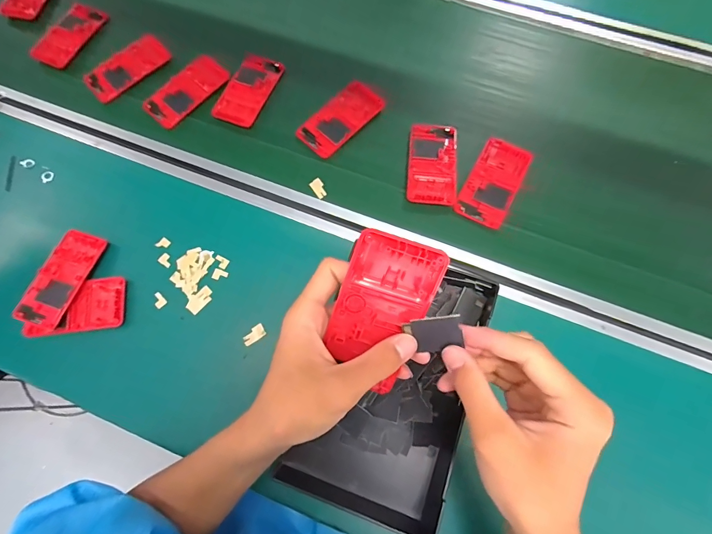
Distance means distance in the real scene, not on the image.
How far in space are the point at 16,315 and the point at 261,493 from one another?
1.149 feet

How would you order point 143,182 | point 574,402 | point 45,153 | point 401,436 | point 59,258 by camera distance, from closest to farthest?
1. point 574,402
2. point 401,436
3. point 59,258
4. point 45,153
5. point 143,182

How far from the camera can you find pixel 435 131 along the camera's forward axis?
0.518 m

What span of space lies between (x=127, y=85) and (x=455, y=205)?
51.0 centimetres

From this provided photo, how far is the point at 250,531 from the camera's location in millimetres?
387

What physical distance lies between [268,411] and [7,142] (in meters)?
0.561

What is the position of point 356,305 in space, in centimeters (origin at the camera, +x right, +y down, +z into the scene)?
(0.0, 2.6, 25.5)

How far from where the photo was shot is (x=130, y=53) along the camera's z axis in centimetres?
53.4

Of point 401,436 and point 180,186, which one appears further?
point 180,186

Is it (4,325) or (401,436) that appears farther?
(4,325)

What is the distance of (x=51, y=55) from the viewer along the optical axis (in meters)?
0.526

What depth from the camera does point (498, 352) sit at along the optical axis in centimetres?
24.3

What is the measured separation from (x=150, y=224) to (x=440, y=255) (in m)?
0.561

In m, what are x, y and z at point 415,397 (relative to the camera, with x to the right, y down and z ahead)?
(0.061, 0.135, 0.384)

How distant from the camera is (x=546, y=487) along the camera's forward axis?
0.220 metres

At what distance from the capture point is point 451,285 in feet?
1.341

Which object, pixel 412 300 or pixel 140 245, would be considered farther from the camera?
pixel 140 245

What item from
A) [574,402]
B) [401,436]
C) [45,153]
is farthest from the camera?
[45,153]

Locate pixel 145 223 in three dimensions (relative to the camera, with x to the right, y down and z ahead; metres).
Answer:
(-0.362, -0.075, 0.614)

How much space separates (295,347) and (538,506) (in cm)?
17.4

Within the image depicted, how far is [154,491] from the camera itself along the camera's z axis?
11.99 inches

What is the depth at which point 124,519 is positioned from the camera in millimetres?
249
